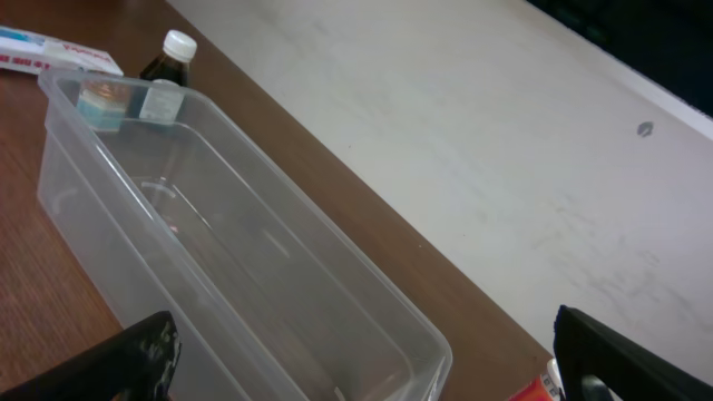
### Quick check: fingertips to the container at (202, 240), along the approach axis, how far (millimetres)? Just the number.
217

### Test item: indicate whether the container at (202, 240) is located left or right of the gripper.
left

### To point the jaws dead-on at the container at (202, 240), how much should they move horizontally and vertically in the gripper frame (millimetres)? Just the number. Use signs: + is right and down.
(-142, 103)

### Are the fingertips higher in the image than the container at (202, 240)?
no

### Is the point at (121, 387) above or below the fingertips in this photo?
below

